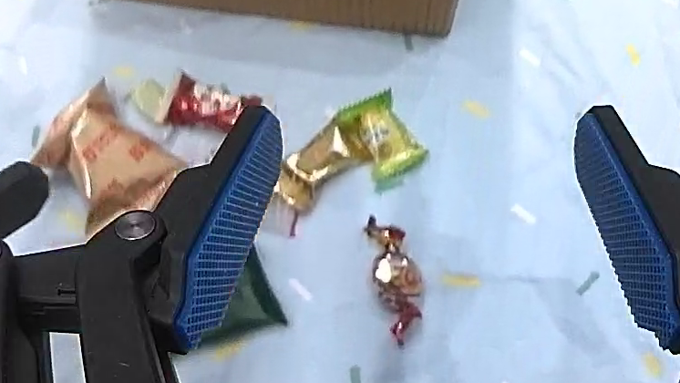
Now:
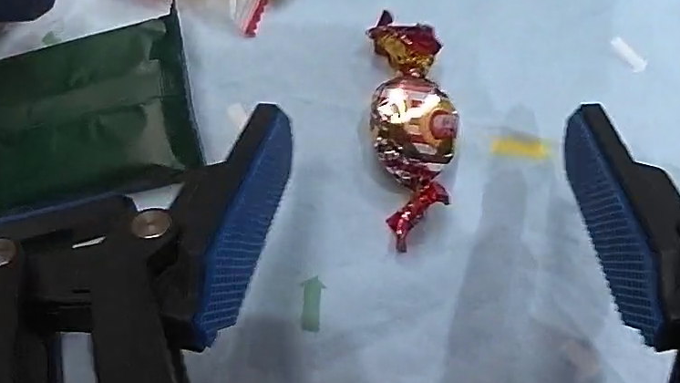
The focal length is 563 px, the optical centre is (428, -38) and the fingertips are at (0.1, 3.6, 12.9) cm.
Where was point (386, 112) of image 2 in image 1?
[380, 274]
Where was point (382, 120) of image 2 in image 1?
[378, 279]
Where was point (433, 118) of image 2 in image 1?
[406, 273]
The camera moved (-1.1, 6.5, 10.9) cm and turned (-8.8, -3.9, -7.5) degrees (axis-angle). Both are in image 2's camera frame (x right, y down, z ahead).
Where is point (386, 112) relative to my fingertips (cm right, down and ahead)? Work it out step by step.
In image 1: (380, 274)
Lens distortion: too large to triangulate
Depth ≈ 13.6 cm
Right of the camera = (x - centre x) * depth / focal length = (386 - 428) * 13.6 / 563 = -1.0 cm
Down from the camera = (y - centre y) * depth / focal length = (112 - (-38)) * 13.6 / 563 = 3.6 cm
Offset = (right, down, depth) - fingertips = (-1.0, 3.6, 13.6) - (0.1, 3.6, 12.9) = (-1.1, 0.0, 0.7) cm
Between the fingers? maybe
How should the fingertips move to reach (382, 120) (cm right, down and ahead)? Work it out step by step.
In image 1: (378, 279)
Lens distortion: too large to triangulate
Depth ≈ 13.6 cm
Right of the camera = (x - centre x) * depth / focal length = (382 - 428) * 13.6 / 563 = -1.1 cm
Down from the camera = (y - centre y) * depth / focal length = (120 - (-38)) * 13.6 / 563 = 3.8 cm
Offset = (right, down, depth) - fingertips = (-1.1, 3.8, 13.6) - (0.1, 3.6, 12.9) = (-1.2, 0.2, 0.7) cm
Between the fingers? maybe
